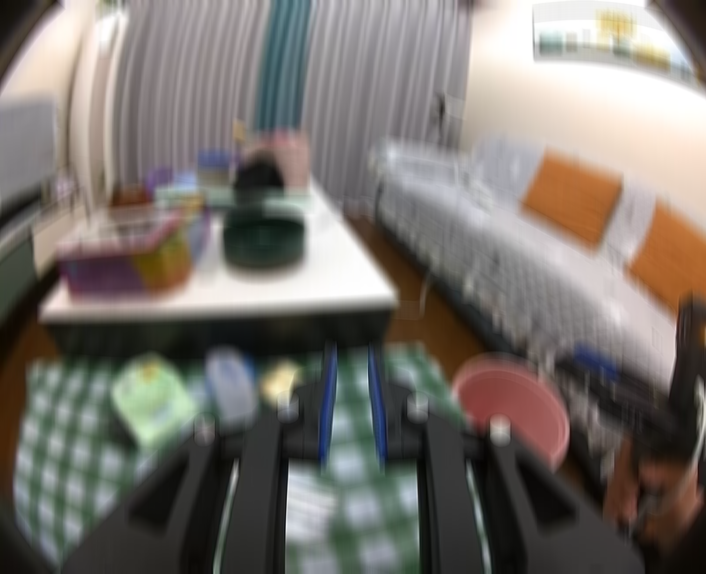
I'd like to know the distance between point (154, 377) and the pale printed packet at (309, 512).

Just about 254 mm.

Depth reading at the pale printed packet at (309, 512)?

202 mm.

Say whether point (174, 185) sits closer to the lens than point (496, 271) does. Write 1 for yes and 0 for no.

1

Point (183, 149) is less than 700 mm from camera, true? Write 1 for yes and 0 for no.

0

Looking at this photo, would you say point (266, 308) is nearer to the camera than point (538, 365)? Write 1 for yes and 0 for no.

1

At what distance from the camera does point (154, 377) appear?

It's about 274 mm away.

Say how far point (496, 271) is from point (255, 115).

roughly 1880 mm

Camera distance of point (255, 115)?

That's 1612 mm.

